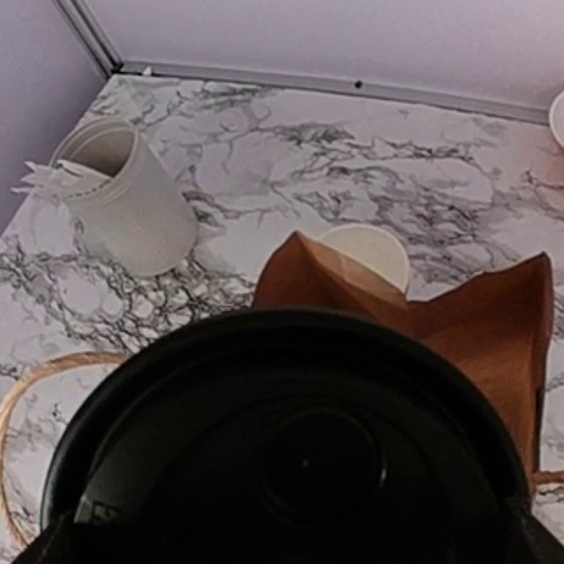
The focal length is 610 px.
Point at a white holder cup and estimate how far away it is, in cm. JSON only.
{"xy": [139, 224], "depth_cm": 60.4}
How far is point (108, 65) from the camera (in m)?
0.950
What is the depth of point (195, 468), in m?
0.087
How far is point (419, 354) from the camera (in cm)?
9.4
